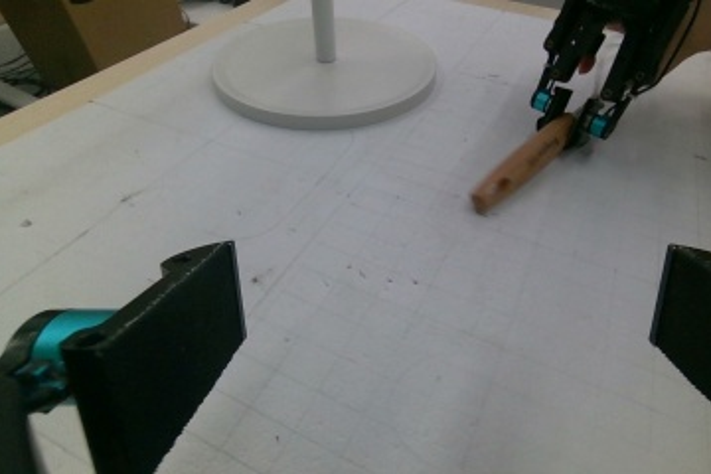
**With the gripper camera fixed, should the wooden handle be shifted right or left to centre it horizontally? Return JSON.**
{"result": "left"}

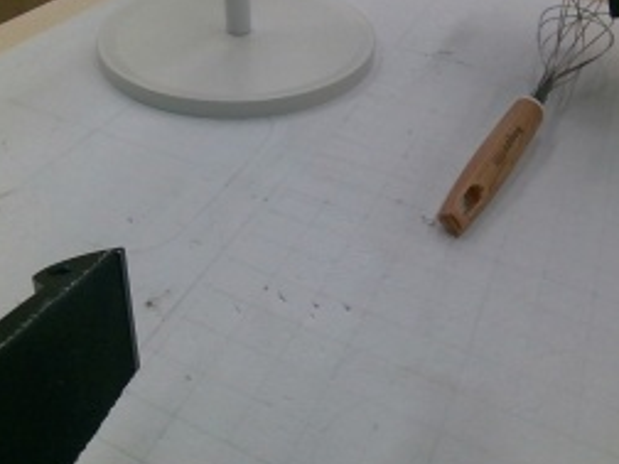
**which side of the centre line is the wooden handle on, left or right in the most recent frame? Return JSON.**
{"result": "right"}

